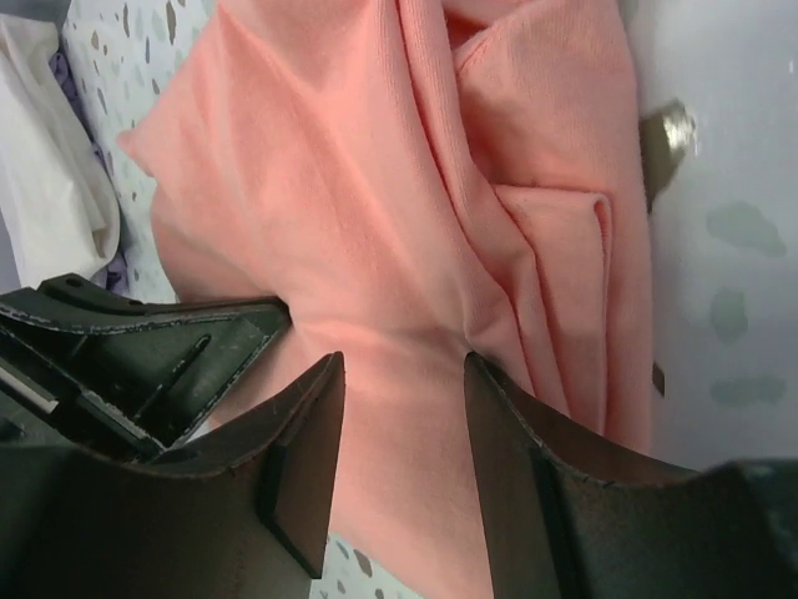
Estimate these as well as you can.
### Euclidean distance, fingertips → the pink cloth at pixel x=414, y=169 (cm)? No need to be exact. Spell it out.
Six centimetres

